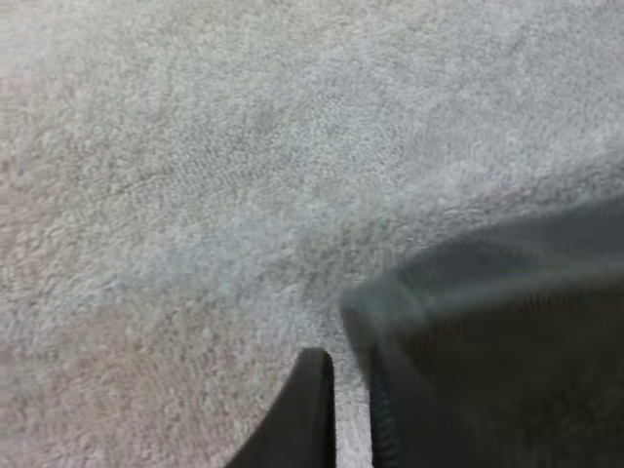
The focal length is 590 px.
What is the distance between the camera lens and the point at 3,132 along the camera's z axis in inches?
9.30

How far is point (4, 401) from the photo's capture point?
192 millimetres

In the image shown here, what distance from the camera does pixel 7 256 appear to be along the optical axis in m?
0.213
